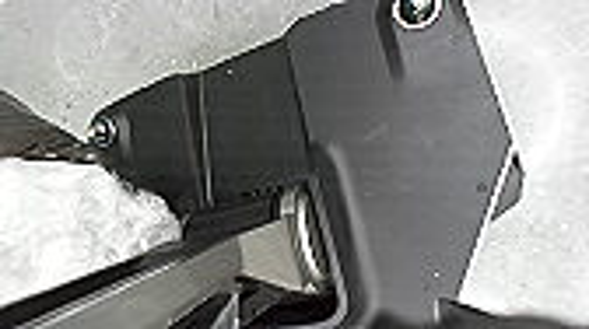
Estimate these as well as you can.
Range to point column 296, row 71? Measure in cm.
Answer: Around 44.4 centimeters.
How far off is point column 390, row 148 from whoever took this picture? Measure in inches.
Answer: Estimated at 15.1 inches.
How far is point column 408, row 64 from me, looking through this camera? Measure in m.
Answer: I'd estimate 0.384 meters.
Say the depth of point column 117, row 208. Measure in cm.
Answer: 28.8 centimeters, roughly.
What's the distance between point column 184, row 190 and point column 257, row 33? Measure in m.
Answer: My estimate is 0.445 meters.
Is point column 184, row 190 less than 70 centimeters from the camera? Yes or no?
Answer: Yes.
